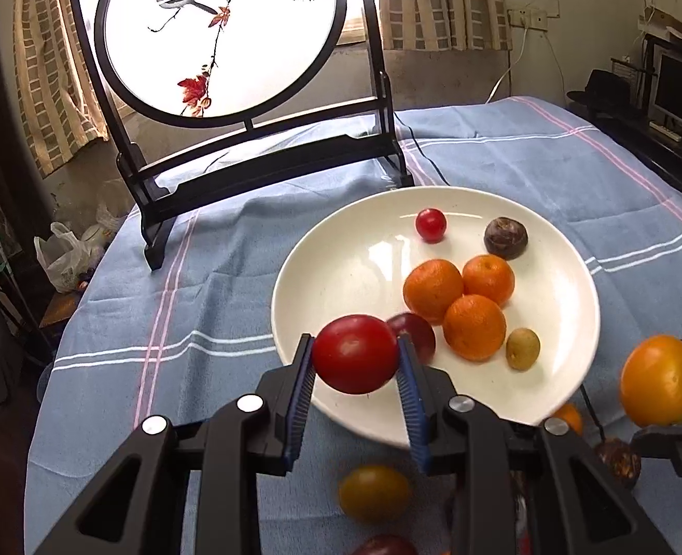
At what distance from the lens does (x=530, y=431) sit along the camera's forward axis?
0.067 meters

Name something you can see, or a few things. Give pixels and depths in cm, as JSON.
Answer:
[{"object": "white plate", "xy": [353, 256], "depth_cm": 29.6}, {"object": "round painted screen", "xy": [219, 23], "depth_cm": 25.0}, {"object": "red tomato", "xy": [357, 354], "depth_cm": 10.3}]

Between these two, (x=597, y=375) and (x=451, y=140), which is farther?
(x=451, y=140)

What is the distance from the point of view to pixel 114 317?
299 mm

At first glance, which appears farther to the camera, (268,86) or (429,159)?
(429,159)

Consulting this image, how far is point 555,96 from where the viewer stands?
912 mm

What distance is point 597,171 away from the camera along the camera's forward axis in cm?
34.0

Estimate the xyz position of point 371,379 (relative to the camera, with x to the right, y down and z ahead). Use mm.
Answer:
(10, 34, 104)

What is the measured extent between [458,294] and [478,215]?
124mm

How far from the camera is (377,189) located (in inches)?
15.47

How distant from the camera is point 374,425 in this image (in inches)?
6.54

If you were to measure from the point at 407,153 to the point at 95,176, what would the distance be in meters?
1.189

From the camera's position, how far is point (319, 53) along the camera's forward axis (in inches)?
12.09

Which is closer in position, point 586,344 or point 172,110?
point 586,344

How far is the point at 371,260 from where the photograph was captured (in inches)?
11.48

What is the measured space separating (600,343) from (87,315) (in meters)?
0.534

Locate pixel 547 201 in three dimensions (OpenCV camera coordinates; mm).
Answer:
(250, -90, 319)

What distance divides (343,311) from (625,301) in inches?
10.29
